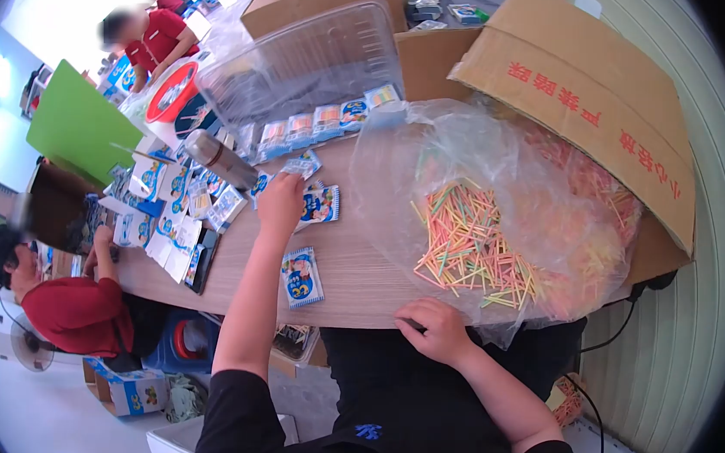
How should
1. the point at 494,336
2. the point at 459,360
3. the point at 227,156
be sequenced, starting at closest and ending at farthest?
the point at 459,360, the point at 494,336, the point at 227,156

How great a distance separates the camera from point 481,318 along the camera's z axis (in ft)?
1.301

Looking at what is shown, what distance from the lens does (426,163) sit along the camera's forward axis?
47.0 cm

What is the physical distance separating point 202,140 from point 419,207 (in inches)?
16.57

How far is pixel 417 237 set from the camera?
17.84 inches

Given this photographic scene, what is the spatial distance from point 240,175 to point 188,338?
1.190m

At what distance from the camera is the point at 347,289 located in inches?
18.42

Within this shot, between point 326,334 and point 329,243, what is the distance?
0.207m

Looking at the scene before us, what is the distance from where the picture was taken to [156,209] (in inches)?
26.29

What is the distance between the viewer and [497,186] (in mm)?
297

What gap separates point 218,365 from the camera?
309mm

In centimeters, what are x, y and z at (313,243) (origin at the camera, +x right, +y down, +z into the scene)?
(-9.7, 3.4, 51.8)

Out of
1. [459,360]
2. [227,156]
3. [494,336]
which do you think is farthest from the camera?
[227,156]

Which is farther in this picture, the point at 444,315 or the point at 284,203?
the point at 284,203

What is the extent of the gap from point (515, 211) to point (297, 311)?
41.7cm

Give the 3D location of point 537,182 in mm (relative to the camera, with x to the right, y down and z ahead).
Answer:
(226, -55, 285)

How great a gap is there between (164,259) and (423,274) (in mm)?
673

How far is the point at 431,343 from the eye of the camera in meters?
0.363

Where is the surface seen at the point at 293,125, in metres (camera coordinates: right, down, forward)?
(-0.156, -0.234, 0.570)

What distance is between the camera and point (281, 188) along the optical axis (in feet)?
1.409

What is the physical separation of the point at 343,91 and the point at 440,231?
1.270ft

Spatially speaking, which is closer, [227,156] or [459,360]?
[459,360]
